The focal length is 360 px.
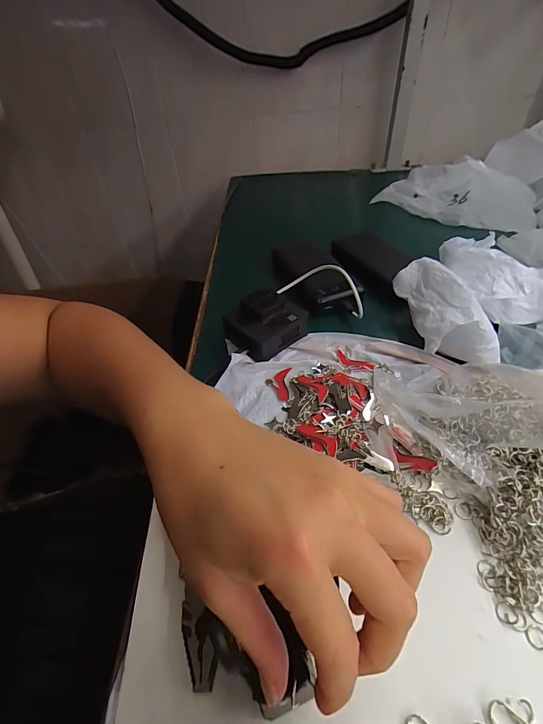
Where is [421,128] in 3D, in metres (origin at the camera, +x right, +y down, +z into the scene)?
(0.325, -0.505, 0.785)

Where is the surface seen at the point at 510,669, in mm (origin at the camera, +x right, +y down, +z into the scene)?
(142, 183, 216)

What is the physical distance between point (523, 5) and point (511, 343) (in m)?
0.773

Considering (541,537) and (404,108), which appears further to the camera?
(404,108)

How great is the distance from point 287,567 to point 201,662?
148mm

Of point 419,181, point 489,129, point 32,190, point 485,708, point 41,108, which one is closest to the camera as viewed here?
point 485,708

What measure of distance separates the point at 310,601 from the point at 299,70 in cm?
99.7

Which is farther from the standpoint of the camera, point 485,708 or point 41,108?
point 41,108

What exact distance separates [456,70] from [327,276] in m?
0.643

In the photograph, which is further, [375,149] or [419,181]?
[375,149]

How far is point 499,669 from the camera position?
0.216 meters

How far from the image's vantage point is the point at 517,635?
0.226m

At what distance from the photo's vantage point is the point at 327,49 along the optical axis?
0.802m

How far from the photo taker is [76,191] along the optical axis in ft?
3.315

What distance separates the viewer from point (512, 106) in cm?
84.1

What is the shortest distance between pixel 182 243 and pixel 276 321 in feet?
2.638

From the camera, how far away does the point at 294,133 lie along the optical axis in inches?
33.92

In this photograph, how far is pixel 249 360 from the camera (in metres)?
0.401

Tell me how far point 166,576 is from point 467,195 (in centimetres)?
68.7

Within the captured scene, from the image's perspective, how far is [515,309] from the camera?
393mm

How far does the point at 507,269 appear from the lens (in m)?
0.400

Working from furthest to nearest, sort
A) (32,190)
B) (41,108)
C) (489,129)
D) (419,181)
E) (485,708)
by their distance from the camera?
1. (32,190)
2. (489,129)
3. (41,108)
4. (419,181)
5. (485,708)

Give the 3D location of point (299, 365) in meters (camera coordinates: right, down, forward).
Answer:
(0.031, 0.004, 0.401)
